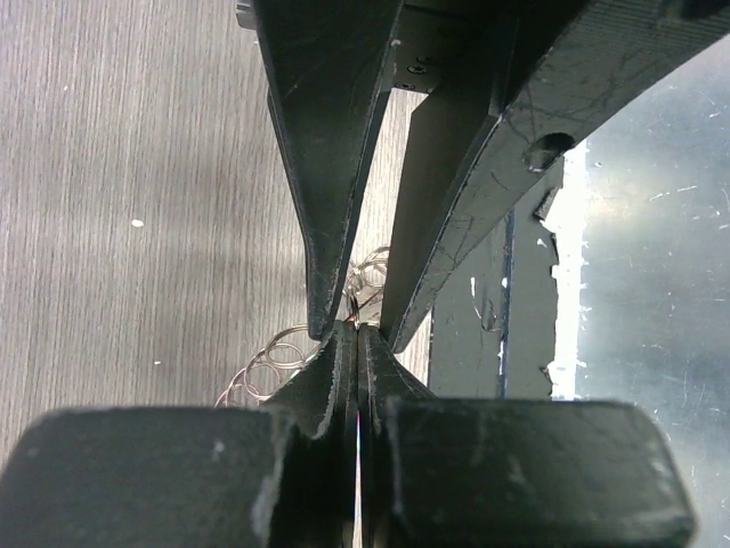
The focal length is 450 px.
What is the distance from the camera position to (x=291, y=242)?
11.09 inches

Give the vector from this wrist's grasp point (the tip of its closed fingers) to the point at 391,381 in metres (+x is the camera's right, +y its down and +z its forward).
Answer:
(0.009, 0.003, -0.058)

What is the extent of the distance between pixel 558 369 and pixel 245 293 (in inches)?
9.42

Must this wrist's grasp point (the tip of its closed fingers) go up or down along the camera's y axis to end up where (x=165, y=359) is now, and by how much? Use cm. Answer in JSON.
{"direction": "down", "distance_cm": 2.9}

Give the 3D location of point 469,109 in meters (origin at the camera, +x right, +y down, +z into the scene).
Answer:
(0.021, -0.033, 0.089)

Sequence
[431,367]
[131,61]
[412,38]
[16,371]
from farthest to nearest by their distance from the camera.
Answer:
[431,367] → [131,61] → [16,371] → [412,38]

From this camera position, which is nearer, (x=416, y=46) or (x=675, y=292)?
(x=416, y=46)

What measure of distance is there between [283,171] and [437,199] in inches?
7.79

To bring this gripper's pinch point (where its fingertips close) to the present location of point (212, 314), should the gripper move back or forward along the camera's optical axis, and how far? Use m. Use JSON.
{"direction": "forward", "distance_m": 0.116}

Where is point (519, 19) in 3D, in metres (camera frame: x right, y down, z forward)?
(0.025, -0.042, 0.072)

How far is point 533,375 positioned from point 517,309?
0.167 feet

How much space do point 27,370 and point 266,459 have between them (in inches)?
10.51

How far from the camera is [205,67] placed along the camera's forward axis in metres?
0.268

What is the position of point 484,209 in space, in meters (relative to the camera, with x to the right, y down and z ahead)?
(0.026, -0.014, 0.097)

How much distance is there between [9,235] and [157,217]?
0.073 meters

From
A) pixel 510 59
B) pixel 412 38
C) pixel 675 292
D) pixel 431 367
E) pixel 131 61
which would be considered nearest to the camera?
pixel 510 59

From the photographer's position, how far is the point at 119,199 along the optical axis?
0.251 m

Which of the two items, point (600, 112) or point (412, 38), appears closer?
point (600, 112)

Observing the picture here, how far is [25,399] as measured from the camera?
0.233 m

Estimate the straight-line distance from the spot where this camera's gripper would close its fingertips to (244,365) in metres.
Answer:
0.144

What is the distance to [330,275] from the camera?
11.2 cm

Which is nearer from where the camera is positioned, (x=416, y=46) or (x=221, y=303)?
(x=416, y=46)

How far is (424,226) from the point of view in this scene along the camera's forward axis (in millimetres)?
109

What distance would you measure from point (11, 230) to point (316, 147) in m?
0.233

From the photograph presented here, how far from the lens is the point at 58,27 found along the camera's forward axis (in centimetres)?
24.3

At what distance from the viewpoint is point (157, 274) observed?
25.6 centimetres

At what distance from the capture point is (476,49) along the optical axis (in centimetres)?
9.1
